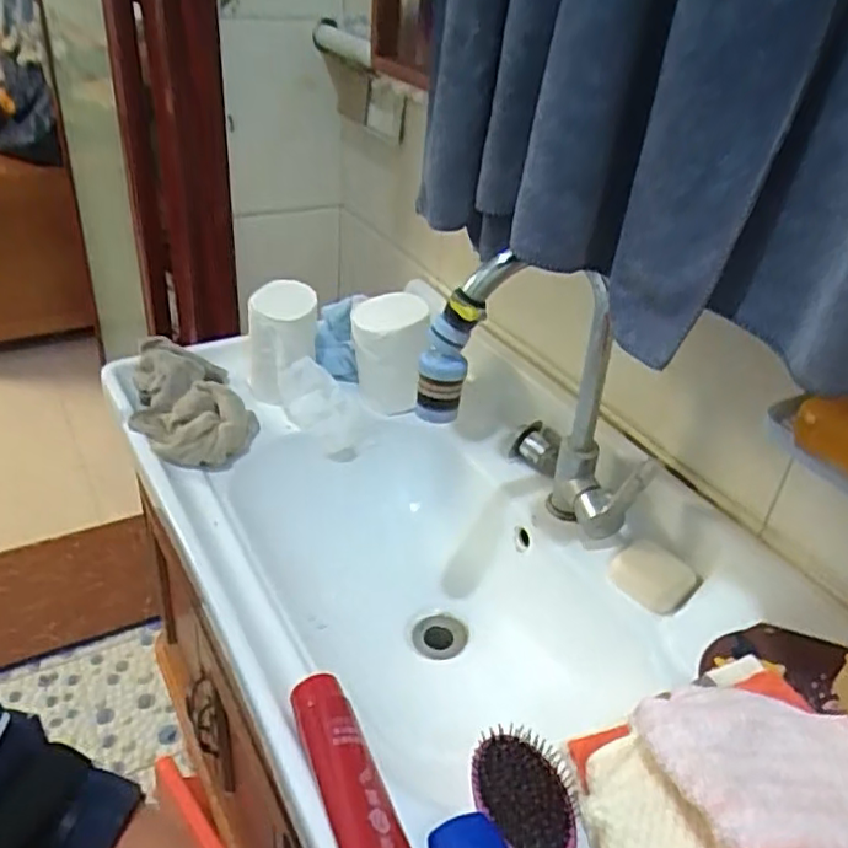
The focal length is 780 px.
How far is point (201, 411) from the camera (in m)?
0.930
